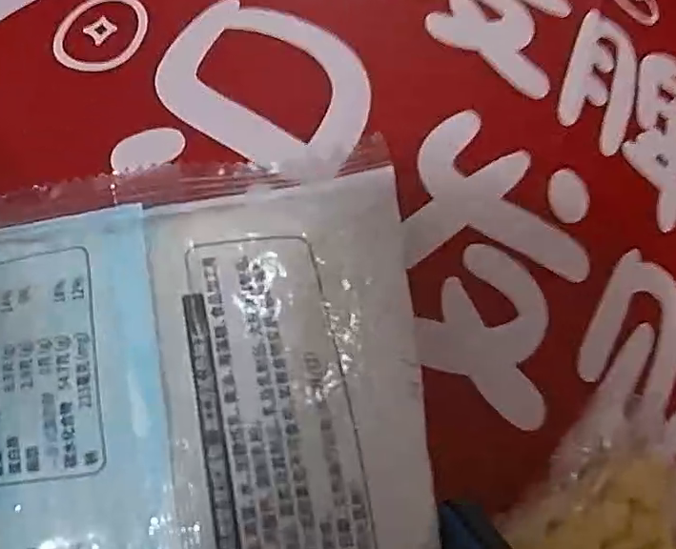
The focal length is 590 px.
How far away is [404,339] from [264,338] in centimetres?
2.8

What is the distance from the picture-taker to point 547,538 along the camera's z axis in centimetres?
11.0

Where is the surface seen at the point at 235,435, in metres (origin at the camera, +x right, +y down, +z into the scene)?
(-0.016, 0.026, 0.092)

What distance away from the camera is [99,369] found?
9.2 cm

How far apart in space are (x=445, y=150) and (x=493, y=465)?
8.3cm

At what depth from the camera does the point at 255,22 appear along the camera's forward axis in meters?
0.156

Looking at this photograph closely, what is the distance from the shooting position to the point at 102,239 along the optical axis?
10.3 centimetres

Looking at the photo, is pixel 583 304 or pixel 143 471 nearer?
pixel 143 471

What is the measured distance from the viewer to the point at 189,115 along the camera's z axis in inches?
5.63

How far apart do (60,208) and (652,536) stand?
0.163 m

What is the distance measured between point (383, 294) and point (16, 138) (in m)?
0.099

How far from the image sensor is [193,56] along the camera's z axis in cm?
14.8

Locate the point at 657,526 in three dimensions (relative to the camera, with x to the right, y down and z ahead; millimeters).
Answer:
(81, 55, 116)

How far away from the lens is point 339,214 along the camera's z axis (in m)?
0.121

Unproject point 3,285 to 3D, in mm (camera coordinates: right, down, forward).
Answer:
(-62, 1, 96)

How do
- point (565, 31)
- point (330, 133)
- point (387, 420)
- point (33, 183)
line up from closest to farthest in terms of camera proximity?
point (387, 420) < point (33, 183) < point (330, 133) < point (565, 31)

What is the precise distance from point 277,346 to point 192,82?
83 millimetres

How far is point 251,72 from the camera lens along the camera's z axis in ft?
0.494

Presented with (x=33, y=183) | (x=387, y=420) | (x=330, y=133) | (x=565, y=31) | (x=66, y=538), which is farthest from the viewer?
(x=565, y=31)

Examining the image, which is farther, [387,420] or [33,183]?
[33,183]

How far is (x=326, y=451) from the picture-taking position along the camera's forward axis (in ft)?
0.311

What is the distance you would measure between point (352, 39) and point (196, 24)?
45mm
